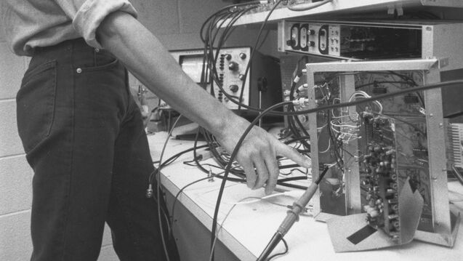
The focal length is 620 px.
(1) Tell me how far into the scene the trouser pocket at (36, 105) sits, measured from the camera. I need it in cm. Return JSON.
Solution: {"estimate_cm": 120.5}
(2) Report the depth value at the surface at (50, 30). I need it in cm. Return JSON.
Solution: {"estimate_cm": 124.3}
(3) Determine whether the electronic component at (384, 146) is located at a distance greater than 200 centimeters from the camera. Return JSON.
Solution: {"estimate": false}
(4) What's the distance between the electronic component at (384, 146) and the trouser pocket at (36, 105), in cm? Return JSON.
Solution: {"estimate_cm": 66.4}
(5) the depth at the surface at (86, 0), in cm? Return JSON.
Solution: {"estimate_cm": 110.8}
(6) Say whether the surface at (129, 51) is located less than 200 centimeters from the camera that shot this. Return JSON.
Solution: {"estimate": true}
